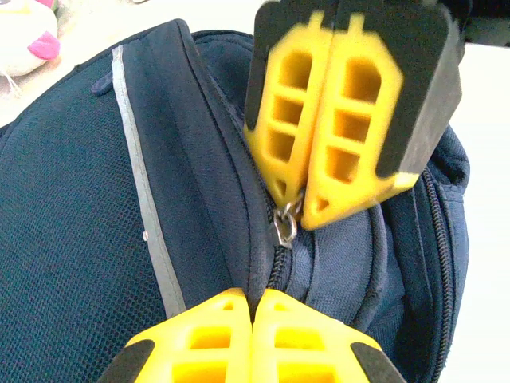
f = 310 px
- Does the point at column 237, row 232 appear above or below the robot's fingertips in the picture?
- In the picture, the point at column 237, row 232 is above the robot's fingertips.
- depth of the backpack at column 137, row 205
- Seen from the camera, the backpack lies at a depth of 144 millimeters.
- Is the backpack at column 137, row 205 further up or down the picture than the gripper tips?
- The backpack at column 137, row 205 is further up in the picture.
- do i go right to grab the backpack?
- Nope.
